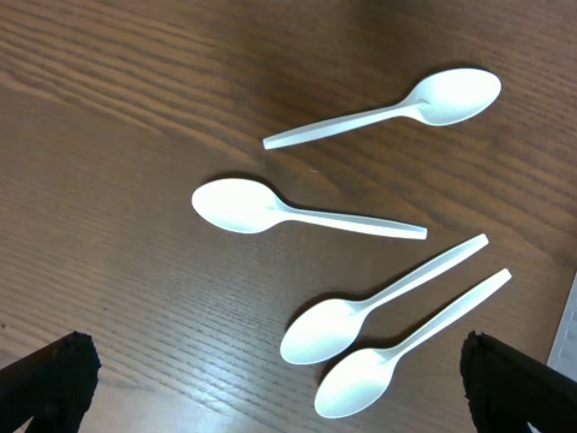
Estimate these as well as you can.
Q: What distance is pixel x=438, y=219 from the camera at in millimeters? Roughly is fine.
A: 288 millimetres.
Q: Checking: how far is pixel x=430, y=245 from my camera right now in millimeters? Roughly is fine.
A: 287 millimetres.
Q: What is the depth value of pixel x=465, y=181 in millimeters? Roughly is fine.
A: 288 millimetres.
Q: So how far away from us is pixel x=161, y=213 in this picture in millimeters? Roughly is fine.
A: 285 millimetres.
Q: How far does pixel x=77, y=236 lie from the point of view of this shot in millimeters? Roughly is fine.
A: 285 millimetres.
Q: What's the z-distance of pixel x=421, y=118 from the camera in millimeters? Roughly is fine.
A: 285 millimetres.
